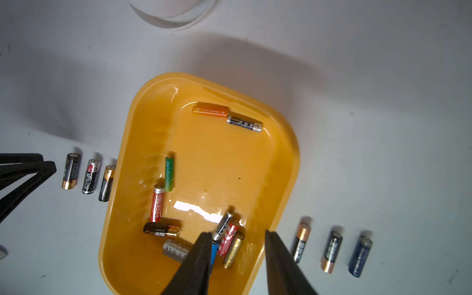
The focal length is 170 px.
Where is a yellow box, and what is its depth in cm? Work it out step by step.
Pixel: (119, 204)
Edge pixels: (114, 176), (282, 213)
Span in pixels = √((282 − 114)² + (213 − 176)²) = 172 px
Real span ≈ 16.5 cm
Distance = focal length × real span ÷ span in pixels = 170 × 16.5 ÷ 172 = 16.3 cm
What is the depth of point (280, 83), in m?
0.195
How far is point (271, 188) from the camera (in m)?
0.192
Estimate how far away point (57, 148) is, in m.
0.240
